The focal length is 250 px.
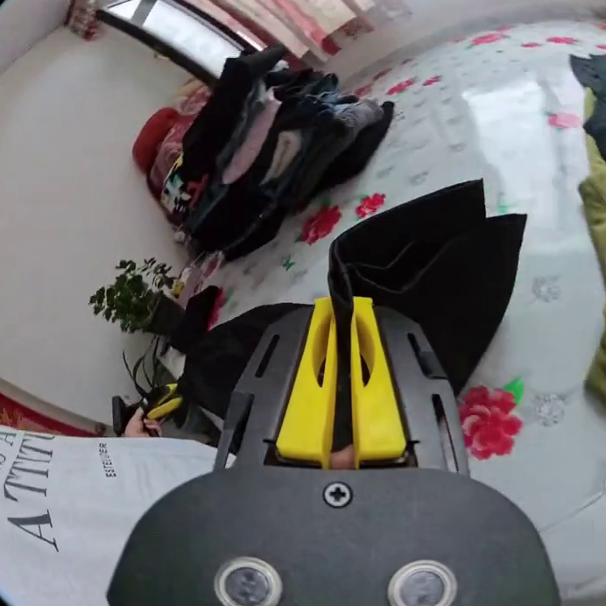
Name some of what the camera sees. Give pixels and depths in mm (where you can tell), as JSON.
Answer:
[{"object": "black pants", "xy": [424, 269]}, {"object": "bed", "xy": [519, 139], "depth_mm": 239}]

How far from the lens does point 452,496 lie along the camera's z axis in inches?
1.48

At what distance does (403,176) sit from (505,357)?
1.211ft

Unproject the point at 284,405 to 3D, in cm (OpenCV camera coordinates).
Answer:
(-0.6, 3.1, 7.1)

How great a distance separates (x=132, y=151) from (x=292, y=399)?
1650 mm

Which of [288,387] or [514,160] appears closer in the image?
[288,387]

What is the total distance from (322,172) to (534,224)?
1.476 feet

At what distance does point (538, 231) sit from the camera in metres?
0.190

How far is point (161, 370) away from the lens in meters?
1.053

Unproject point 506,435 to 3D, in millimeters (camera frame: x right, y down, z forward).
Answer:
(174, 117, 149)

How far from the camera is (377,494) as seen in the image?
0.042m

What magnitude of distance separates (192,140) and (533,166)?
2.180 feet

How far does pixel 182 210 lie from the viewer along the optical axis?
63.7 cm

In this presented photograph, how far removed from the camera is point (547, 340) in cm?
15.3

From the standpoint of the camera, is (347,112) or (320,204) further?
(320,204)

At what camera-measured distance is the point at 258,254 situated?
699 millimetres

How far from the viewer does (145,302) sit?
87.0 centimetres

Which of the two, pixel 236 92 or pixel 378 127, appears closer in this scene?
pixel 236 92
